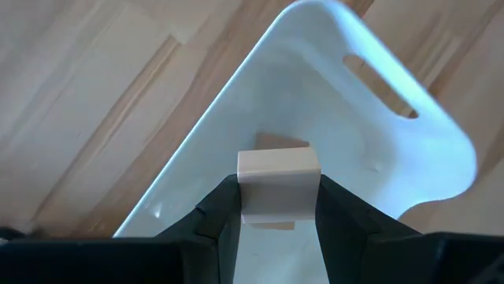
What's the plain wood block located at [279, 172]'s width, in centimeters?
Somewhere near 2.9 cm.
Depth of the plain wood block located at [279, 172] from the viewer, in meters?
Its depth is about 0.093 m.
